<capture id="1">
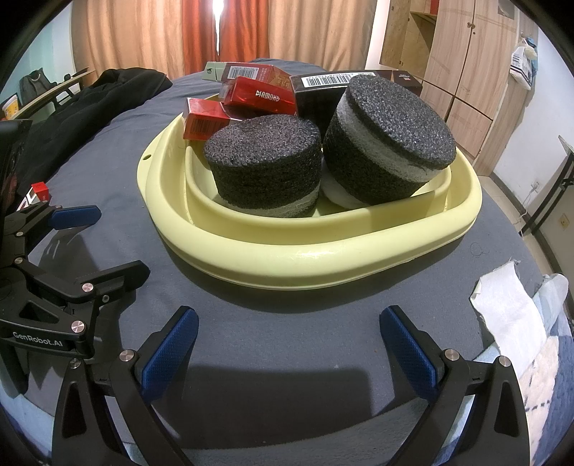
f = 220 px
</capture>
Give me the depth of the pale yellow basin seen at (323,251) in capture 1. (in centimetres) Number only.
8.8
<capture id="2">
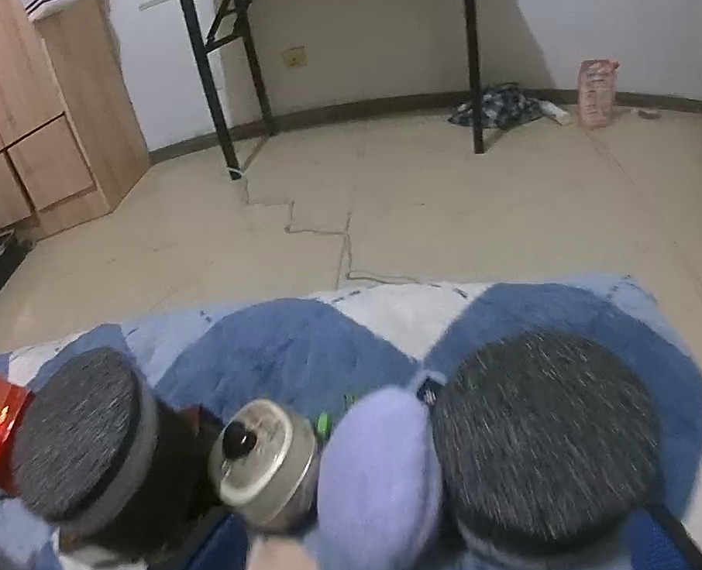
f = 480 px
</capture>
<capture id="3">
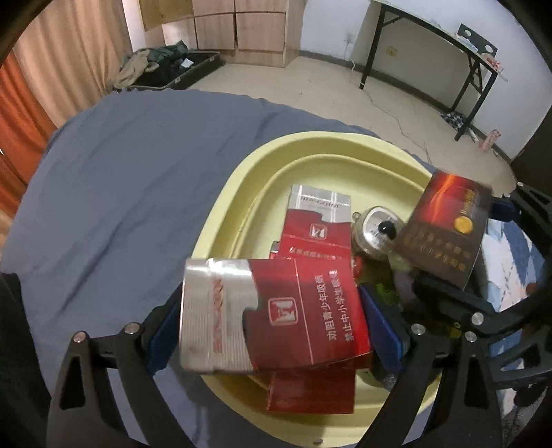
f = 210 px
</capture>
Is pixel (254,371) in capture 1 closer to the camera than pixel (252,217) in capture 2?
Yes.
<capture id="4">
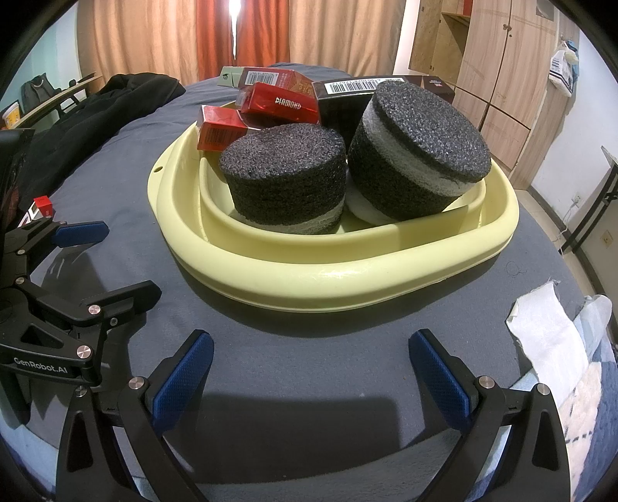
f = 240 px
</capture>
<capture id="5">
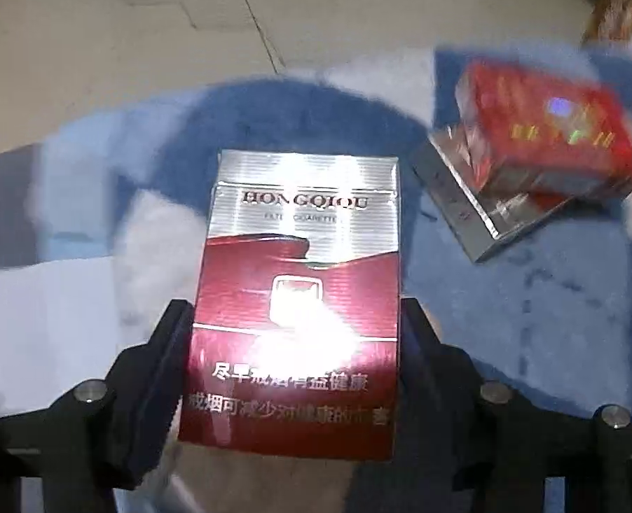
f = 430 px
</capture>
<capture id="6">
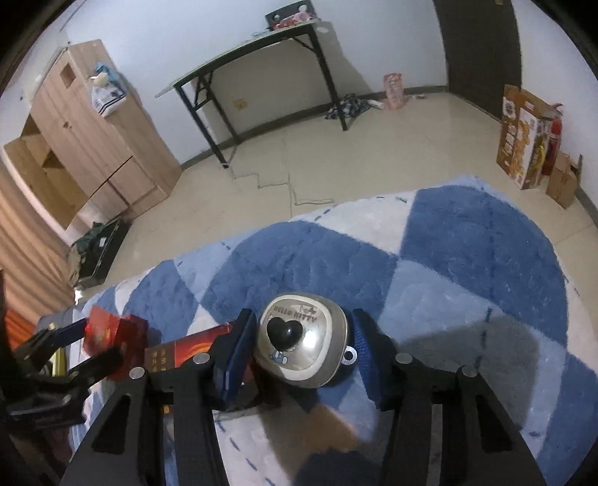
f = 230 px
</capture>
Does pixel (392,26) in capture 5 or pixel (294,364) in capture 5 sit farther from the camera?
pixel (392,26) in capture 5
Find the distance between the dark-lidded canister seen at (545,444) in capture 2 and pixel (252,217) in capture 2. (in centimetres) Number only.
140.8
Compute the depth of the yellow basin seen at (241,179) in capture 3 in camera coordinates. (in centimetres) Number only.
15.7
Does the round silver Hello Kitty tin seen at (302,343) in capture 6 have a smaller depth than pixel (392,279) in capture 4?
No.
